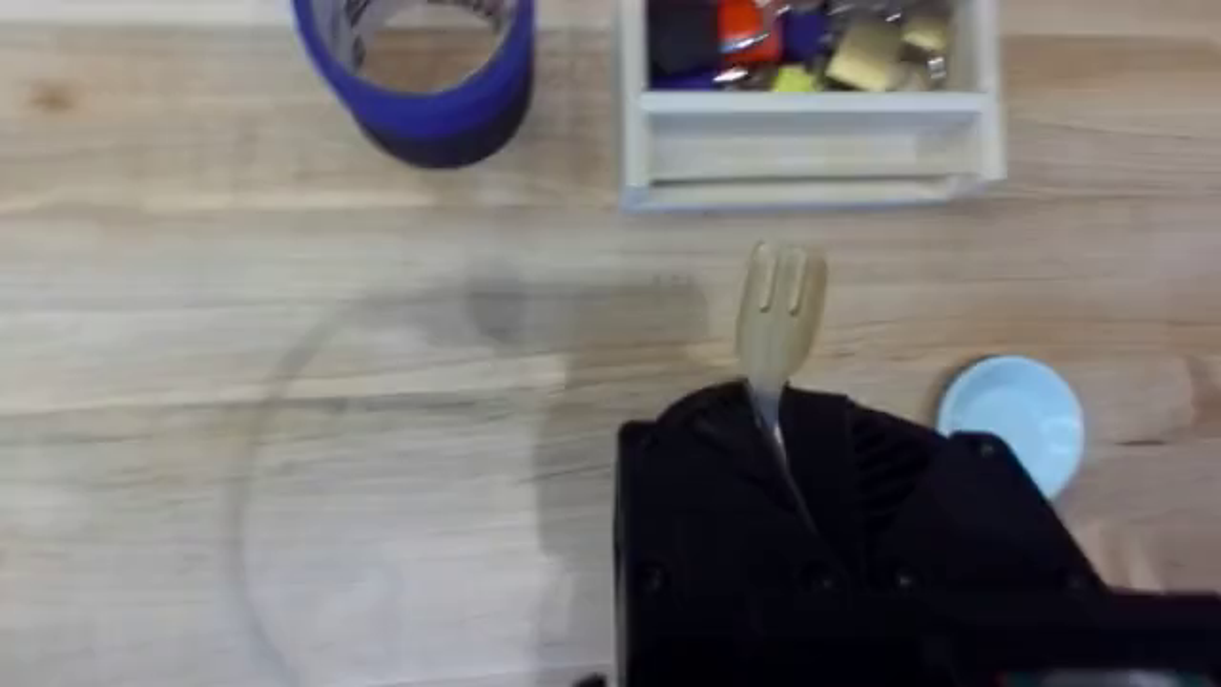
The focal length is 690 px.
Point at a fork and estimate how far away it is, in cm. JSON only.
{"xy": [781, 327], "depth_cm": 18.8}
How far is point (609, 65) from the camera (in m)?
0.358
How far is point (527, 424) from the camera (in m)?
0.344
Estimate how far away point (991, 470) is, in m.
0.150
